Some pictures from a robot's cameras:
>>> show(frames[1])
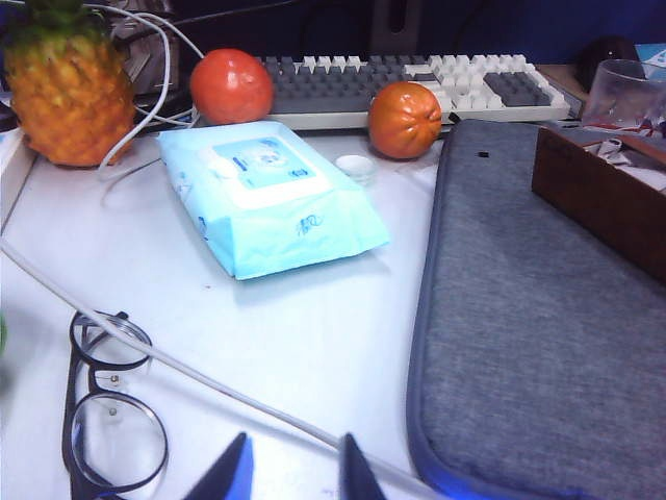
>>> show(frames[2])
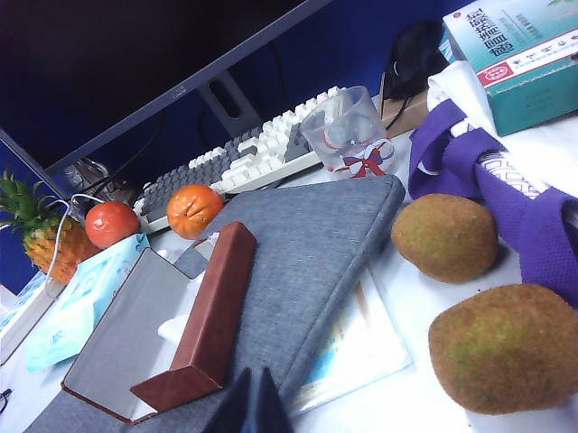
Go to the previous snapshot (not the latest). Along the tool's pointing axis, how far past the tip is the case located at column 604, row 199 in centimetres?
24.3
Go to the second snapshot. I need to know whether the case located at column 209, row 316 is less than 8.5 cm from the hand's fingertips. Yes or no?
no
